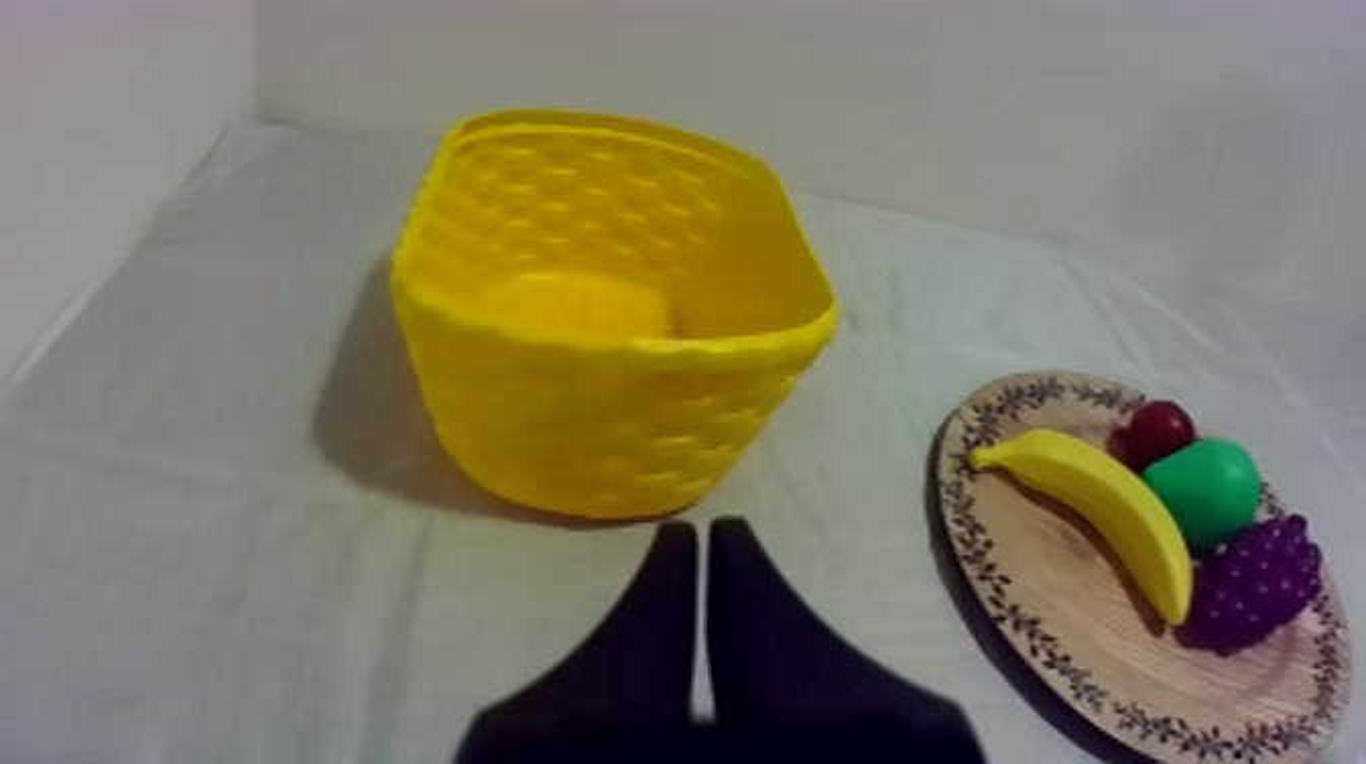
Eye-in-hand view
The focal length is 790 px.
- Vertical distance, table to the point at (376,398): 0.0 inches
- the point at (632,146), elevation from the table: 3.7 inches
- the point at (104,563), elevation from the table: 0.0 inches
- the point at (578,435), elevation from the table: 2.5 inches
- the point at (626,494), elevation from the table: 1.1 inches
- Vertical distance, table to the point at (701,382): 3.8 inches
